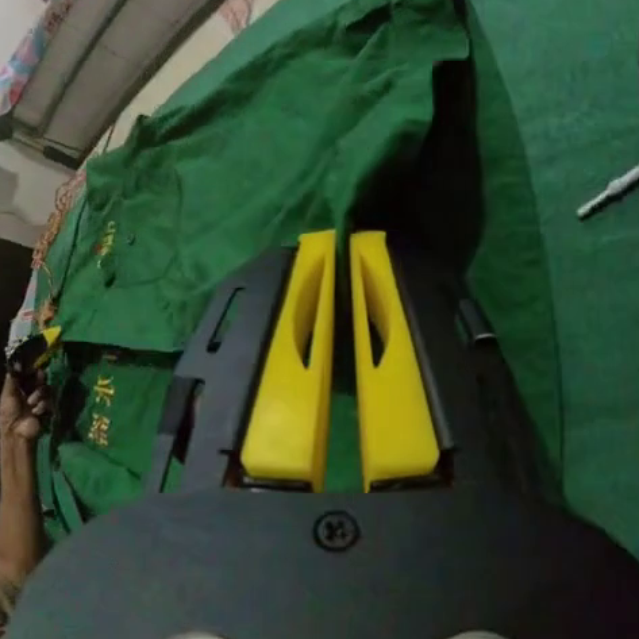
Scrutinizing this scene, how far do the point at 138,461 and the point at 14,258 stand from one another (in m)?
1.907

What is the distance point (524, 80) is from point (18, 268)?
246.0cm

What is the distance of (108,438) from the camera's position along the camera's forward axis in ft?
2.418

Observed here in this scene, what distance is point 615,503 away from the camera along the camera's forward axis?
219 millimetres

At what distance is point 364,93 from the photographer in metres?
0.386

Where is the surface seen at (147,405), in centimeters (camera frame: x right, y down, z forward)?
(-29.9, 15.9, 63.5)

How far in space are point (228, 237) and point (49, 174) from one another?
2377 millimetres

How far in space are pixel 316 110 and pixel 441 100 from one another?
0.570 ft

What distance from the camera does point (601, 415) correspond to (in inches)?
9.28

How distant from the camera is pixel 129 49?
1.465 meters

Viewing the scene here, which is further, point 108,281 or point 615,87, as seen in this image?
point 108,281

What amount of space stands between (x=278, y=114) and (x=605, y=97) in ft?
1.379

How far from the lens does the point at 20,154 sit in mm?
1881

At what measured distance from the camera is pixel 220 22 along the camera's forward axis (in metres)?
0.823

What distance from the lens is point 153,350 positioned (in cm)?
59.2

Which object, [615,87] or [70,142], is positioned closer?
[615,87]

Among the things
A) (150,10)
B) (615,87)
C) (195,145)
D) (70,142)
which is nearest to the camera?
(615,87)

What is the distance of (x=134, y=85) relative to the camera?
1.667 m

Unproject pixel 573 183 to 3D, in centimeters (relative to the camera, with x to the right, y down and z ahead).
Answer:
(21.2, -10.6, 25.8)

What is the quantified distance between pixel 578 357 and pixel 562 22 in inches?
13.14

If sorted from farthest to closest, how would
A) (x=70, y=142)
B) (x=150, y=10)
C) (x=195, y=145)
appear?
1. (x=70, y=142)
2. (x=150, y=10)
3. (x=195, y=145)

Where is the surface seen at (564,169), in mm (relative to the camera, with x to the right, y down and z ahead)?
(209, -120, 263)

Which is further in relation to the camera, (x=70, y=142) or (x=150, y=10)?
(x=70, y=142)
